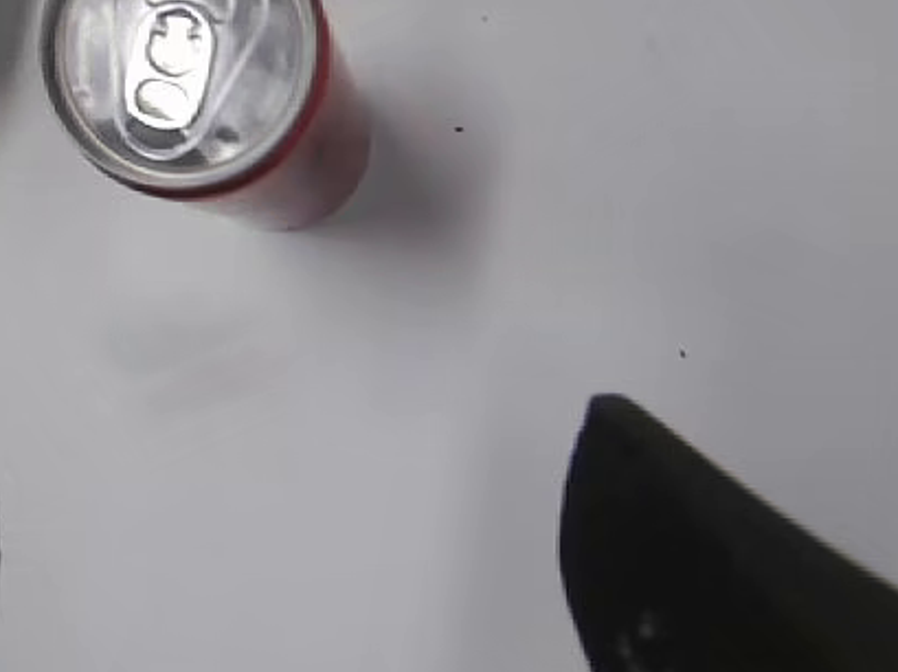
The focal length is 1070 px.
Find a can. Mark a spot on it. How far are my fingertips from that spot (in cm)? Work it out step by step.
Where the fingertips would meet: at (282, 493), depth: about 12.1 cm
Can: at (196, 77), depth: about 20.7 cm
Ahead = object depth - fingertip depth = 20.7 - 12.1 = 8.6 cm
Right of the fingertips: about -1.7 cm
Down from the fingertips: about -6.2 cm
Straight-line distance = sqrt(ahead^2 + right^2 + down^2) = sqrt(8.6^2 + (-1.7)^2 + (-6.2)^2) = 10.7 cm
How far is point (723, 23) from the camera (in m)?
0.321
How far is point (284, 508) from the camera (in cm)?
33.7
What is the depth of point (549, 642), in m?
0.323
